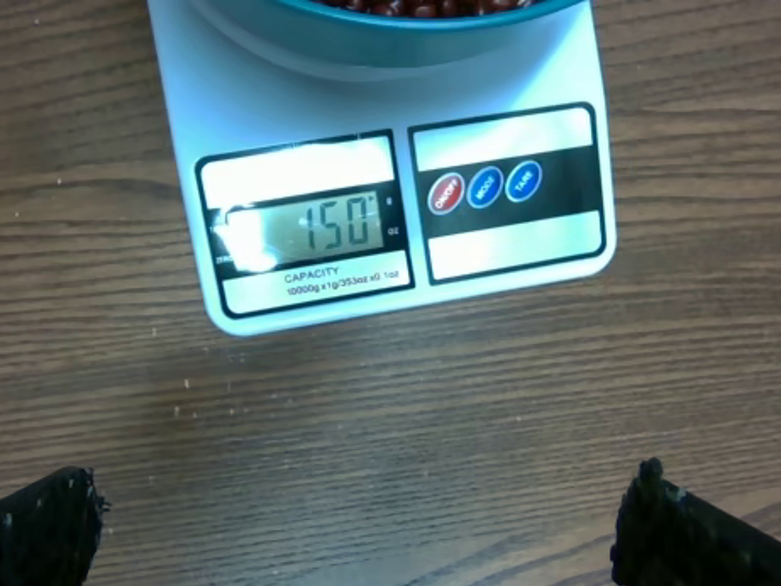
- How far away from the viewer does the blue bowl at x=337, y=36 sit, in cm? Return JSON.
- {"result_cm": 12.3}
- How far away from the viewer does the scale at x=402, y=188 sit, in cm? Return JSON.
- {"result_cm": 19.2}
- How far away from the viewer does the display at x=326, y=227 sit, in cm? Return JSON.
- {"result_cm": 19.1}
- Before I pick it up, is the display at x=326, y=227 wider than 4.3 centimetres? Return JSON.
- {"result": false}
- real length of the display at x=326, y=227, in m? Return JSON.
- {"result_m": 0.050}
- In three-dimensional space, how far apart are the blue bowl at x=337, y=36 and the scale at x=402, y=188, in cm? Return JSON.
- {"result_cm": 7.5}
